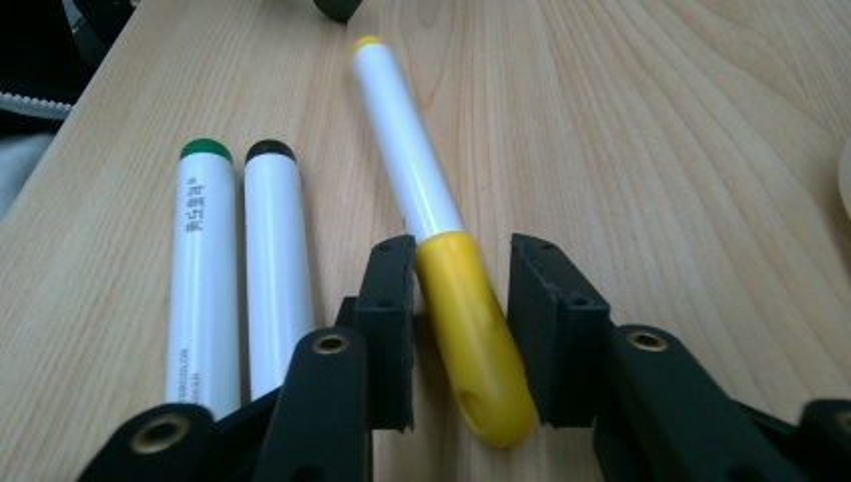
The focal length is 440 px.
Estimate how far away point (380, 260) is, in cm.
8.2
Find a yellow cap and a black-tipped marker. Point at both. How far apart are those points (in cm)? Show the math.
Yellow cap: at (466, 314), depth ≈ 8.5 cm
Black-tipped marker: at (273, 262), depth ≈ 10.4 cm
Gap in the image plane ≈ 4.5 cm
Depth gap = 10.4 − 8.5 = 1.9 cm
Total distance = √(gap in the image plane² + depth gap²) = √(4.5² + 1.9²) = 4.9 cm
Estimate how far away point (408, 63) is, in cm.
16.5
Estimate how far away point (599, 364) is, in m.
0.068
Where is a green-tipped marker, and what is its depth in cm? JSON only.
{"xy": [205, 262], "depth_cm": 10.3}
